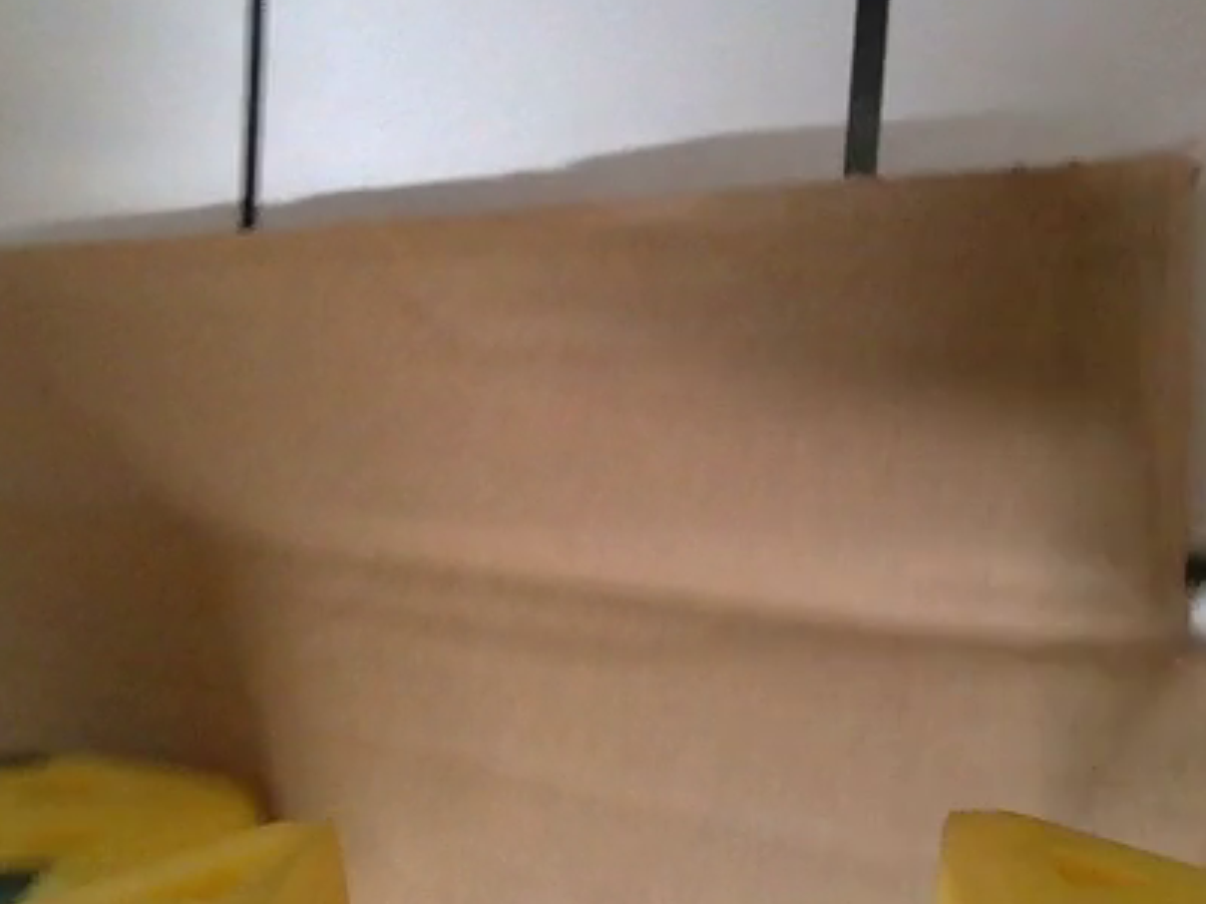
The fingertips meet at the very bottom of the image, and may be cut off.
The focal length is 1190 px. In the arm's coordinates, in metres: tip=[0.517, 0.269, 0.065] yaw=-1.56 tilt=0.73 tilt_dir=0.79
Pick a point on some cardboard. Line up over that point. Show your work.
Cardboard: pixel (629, 558)
Going straight down, the gripper lands at: (865, 751)
Gap right in the image ≈ -0.030 m
Gap up in the image ≈ 0.021 m
Image right, in the arm's axes = (cos(yaw), sin(yaw)) = (cos(-1.56), sin(-1.56)) = (0.011, -1.000)
Image up, in the arm's axes = (-sin(yaw), cos(yaw)) = (1.000, 0.011)
Move = gap right · image right + gap up · image up = -0.030 · (0.011, -1.000) + 0.021 · (1.000, 0.011) = (0.021, 0.030) m
Goal = tip + move = (0.517, 0.269) + (0.021, 0.030) = (0.538, 0.299) m
Length of the move = √(0.021² + 0.030²) = 0.037 m
Lined up already (within 0.02 m)? 0.037 ≥ 0.02, so no
